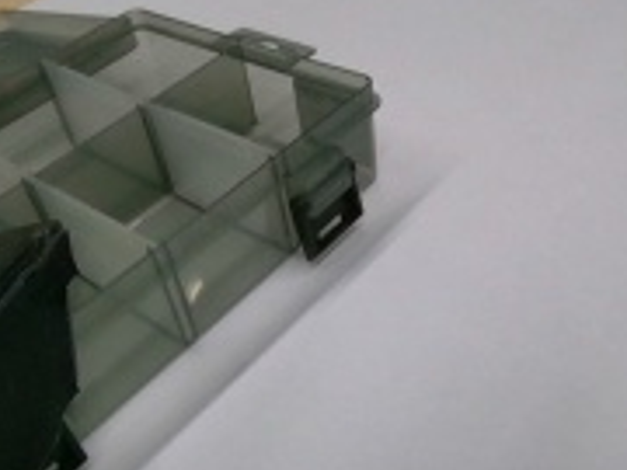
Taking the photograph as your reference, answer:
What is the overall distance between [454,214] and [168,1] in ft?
0.784

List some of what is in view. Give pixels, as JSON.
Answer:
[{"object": "box", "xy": [26, 210]}]

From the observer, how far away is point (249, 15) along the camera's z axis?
0.393 meters

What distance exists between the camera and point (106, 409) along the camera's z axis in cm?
21.0

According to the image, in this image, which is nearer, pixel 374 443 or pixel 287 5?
pixel 374 443

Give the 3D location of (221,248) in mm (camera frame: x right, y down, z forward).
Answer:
(-27, 4, 222)

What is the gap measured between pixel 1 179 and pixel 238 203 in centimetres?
9.0

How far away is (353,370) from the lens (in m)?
0.214

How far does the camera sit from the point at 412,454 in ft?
0.628

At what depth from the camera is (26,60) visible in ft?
1.205

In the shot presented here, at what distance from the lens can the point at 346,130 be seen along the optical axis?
0.245 metres

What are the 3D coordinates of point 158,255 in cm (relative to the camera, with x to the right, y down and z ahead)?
(-4.1, 0.6, 20.1)

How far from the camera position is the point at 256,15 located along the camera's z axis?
0.392 metres

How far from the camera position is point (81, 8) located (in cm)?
42.7

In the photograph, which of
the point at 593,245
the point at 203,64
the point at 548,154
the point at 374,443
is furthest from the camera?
the point at 203,64

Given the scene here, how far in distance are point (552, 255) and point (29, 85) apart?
20.6 cm

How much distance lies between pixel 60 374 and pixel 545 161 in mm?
217

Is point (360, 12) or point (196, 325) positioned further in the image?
point (360, 12)
